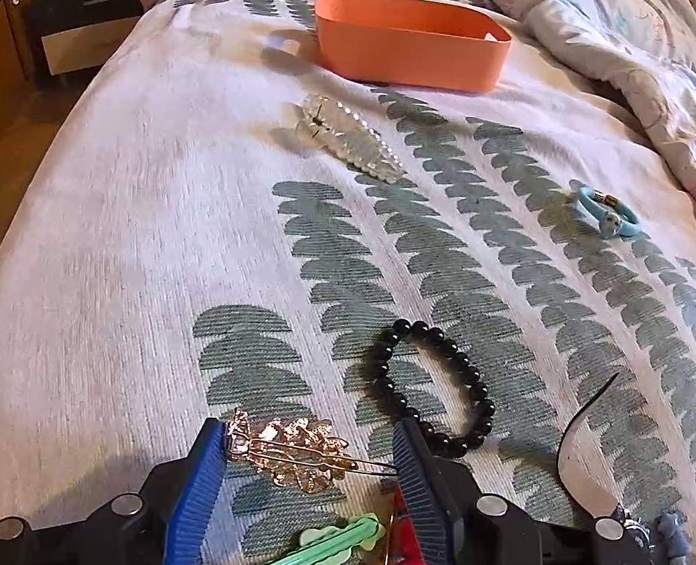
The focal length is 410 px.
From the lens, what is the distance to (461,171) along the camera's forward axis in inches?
12.39

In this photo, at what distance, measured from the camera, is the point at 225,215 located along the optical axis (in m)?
0.23

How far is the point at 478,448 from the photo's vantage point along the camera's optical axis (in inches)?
7.02

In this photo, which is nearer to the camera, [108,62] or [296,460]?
[296,460]

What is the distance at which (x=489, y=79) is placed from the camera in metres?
0.38

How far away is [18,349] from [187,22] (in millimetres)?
495

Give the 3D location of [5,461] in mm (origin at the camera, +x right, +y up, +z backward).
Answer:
(-161, -82, -131)

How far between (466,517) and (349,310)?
148 mm

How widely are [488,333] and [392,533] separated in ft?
0.39

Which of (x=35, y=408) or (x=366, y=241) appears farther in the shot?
(x=366, y=241)

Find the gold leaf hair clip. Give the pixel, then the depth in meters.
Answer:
[301,461], 0.109 meters

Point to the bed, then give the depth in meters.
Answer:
[100,261], 0.201 meters

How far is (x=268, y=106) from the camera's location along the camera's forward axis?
0.32m

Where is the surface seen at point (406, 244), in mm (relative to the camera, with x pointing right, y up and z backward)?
(35, 23, -250)

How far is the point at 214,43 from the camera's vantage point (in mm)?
395

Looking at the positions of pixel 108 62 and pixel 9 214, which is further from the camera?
pixel 9 214

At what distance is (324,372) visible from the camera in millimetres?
187

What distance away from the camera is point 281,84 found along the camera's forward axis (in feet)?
1.16

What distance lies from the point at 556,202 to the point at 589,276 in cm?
7.3
